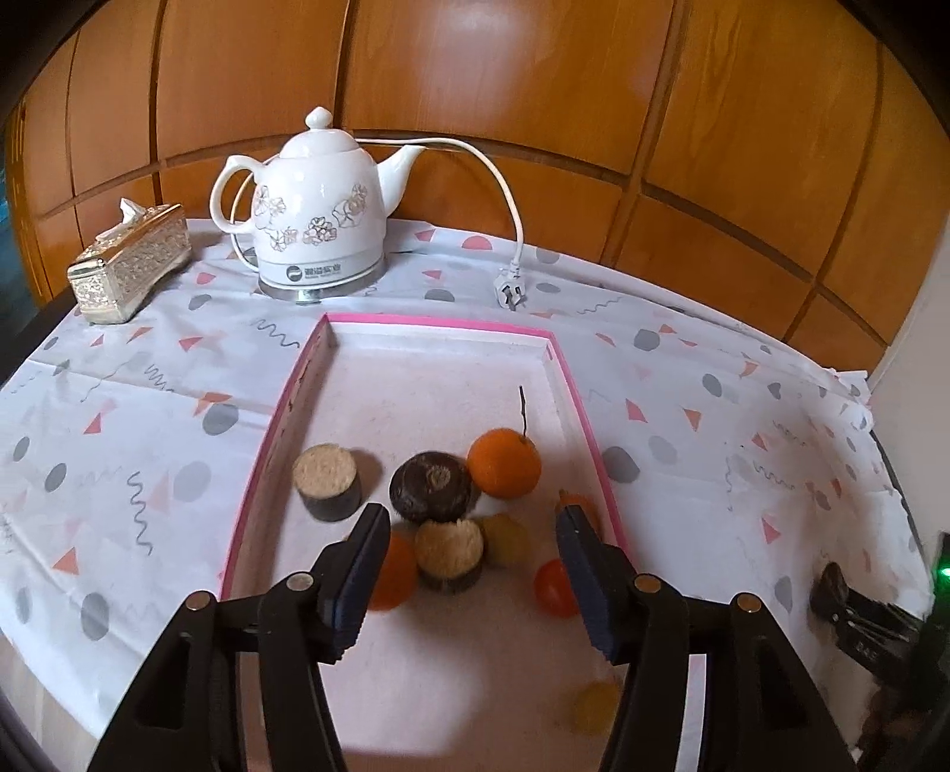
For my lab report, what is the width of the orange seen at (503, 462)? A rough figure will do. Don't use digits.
four centimetres
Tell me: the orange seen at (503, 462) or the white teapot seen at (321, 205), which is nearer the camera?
the orange
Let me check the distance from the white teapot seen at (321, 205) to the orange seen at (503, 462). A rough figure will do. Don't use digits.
twenty-eight centimetres
